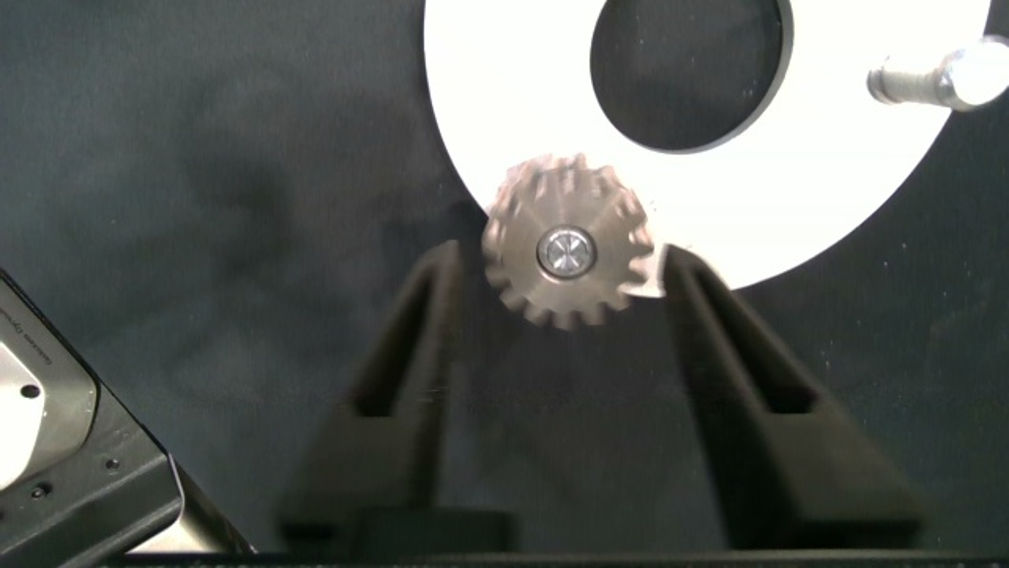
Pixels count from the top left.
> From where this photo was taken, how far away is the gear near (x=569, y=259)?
Approx. 4.8 inches
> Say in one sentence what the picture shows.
The picture shows a metal gear between a gripper's dark fingers, over a dark surface with a white ring-shaped disc, a metal peg and part of a black and silver device.
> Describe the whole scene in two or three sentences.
A metal gear with a round centre is held up between the two dark, blurry fingers of a gripper, above a dark surface. Behind it lies a white disc with a large round hole, and a shiny metal peg stands near the disc's right side. Part of a black and silver device is visible at the lower left.
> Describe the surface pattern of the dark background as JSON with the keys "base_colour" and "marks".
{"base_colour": "black or dark grey", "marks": "small pale specks and faint smudges"}
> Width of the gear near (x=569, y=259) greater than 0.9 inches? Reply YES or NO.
YES
